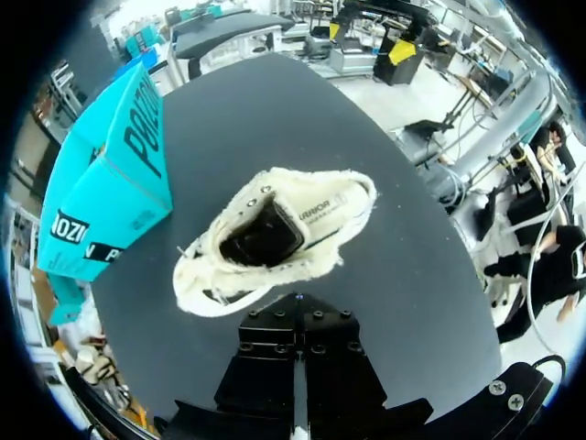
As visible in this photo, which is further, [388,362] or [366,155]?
[366,155]

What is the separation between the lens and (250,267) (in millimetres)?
157

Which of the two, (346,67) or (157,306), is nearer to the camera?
(157,306)

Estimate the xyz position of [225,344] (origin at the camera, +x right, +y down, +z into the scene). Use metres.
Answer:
(-0.098, 0.150, 0.202)

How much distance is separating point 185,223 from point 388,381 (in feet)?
1.221

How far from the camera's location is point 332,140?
11.50 inches

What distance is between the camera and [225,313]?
204mm

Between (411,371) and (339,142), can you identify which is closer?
(411,371)

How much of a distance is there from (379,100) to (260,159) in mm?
1758

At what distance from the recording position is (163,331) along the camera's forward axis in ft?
0.654

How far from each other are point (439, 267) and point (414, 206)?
0.102 meters

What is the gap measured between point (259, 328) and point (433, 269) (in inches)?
10.47

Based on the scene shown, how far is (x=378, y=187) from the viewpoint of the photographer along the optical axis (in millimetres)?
268

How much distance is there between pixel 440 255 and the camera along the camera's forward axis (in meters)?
0.240

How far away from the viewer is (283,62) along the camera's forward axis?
1.276 feet

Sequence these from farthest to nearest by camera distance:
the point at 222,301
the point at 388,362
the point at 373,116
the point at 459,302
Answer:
the point at 373,116 > the point at 459,302 > the point at 388,362 > the point at 222,301

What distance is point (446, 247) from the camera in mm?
244

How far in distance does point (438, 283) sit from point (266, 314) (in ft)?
0.868

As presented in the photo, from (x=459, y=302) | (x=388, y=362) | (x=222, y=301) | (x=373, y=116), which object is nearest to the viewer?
(x=222, y=301)

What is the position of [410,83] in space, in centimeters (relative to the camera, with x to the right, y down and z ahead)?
(135.3, -178.2, 161.9)

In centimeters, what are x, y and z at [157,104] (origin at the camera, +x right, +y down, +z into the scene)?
(-33.9, -28.6, 28.7)

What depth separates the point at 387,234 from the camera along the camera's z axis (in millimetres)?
247

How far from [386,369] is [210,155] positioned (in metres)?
0.423
